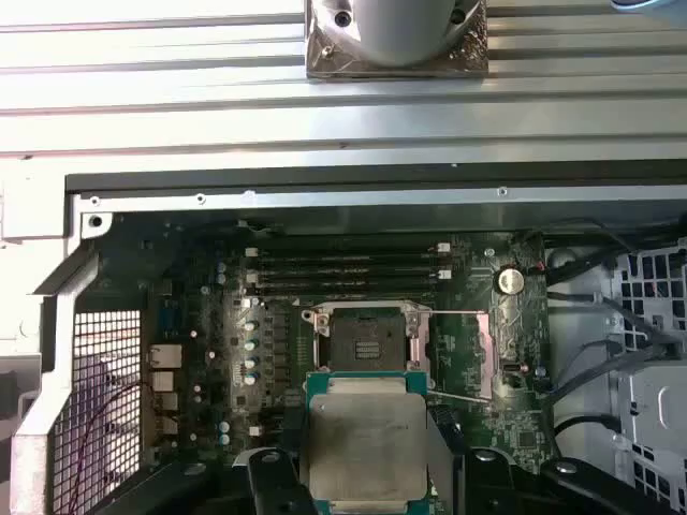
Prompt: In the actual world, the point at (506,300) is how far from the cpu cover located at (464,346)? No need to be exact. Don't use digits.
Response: five centimetres

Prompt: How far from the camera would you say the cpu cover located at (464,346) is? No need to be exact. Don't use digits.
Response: thirty-three centimetres

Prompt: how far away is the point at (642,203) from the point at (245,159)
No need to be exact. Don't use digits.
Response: twenty-nine centimetres

